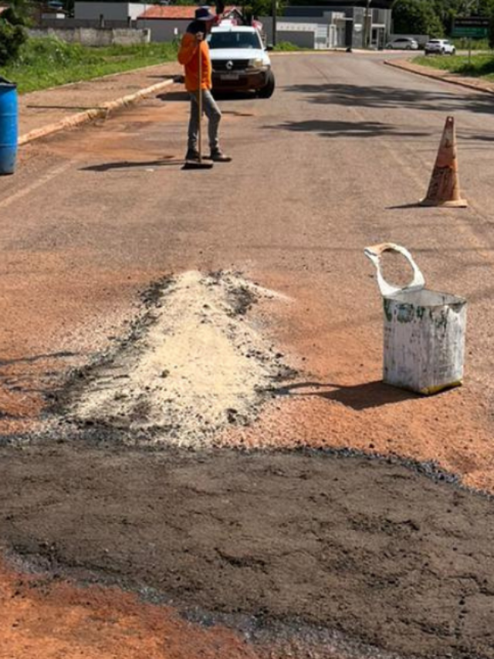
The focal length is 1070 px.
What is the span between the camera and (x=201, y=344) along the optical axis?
6047mm

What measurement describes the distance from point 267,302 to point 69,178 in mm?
6536

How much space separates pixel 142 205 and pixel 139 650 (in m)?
8.23

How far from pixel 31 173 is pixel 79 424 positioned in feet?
29.8

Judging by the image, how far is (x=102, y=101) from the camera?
2342 centimetres

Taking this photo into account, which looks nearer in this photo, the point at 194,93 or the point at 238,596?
the point at 238,596

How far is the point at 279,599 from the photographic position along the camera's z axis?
3.69 metres

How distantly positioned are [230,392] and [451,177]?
6.64 meters

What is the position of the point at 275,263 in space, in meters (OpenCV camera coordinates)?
(0.23, -0.53, 8.61)

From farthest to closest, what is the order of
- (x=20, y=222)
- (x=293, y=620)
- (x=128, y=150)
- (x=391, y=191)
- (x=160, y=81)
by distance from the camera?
(x=160, y=81)
(x=128, y=150)
(x=391, y=191)
(x=20, y=222)
(x=293, y=620)

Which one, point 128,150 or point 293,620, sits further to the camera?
point 128,150

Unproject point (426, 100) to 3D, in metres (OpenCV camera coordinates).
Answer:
(4.72, -6.03, 28.17)

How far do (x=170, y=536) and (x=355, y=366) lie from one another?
93.0 inches

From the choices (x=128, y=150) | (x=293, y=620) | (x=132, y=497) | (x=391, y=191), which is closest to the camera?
(x=293, y=620)

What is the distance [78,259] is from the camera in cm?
870

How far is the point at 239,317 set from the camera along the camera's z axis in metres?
6.86

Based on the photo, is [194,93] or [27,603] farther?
[194,93]

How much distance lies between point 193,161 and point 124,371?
875 cm

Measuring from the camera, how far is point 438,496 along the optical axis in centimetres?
452

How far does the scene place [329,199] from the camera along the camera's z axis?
11.8 meters

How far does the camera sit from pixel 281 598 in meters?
3.69

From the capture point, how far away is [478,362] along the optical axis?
6305 mm

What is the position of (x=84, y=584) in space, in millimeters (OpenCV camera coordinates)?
(-573, 898, 3779)
